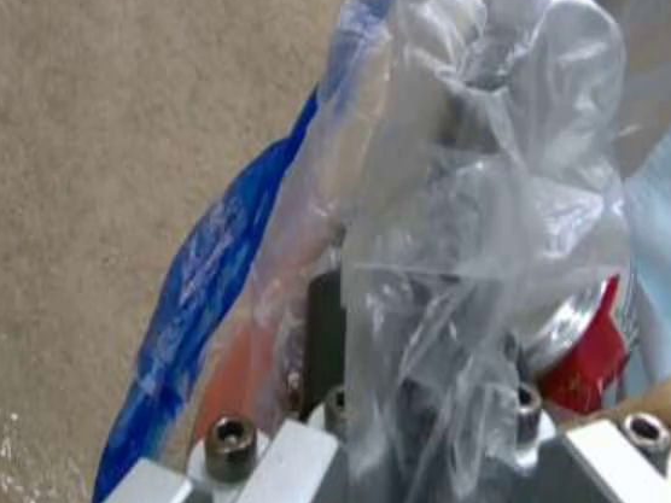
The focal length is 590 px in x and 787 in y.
viewer distance to the point at 304,63	627 millimetres
proximity winner the point at 129,281 vs the point at 182,109	The point at 129,281
camera range to the point at 74,257	403 millimetres
the point at 21,278 depth estimate	379 millimetres
the point at 75,183 camera distance	430 millimetres
the point at 75,294 depth (from camera)	392 millimetres
distance the point at 304,63 to the point at 182,109	161 millimetres
